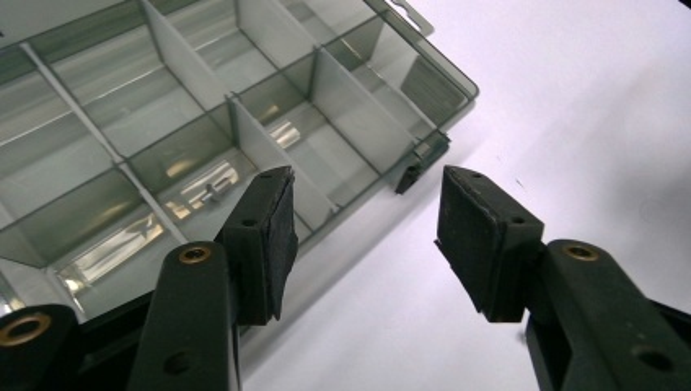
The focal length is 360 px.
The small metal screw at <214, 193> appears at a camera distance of 16.7 centimetres.
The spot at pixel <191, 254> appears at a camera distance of 7.2 centimetres.
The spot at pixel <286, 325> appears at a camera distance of 15.4 centimetres.
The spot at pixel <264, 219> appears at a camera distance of 7.6 centimetres.
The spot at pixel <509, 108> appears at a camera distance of 22.9 centimetres.
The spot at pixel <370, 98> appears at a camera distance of 15.7 centimetres.
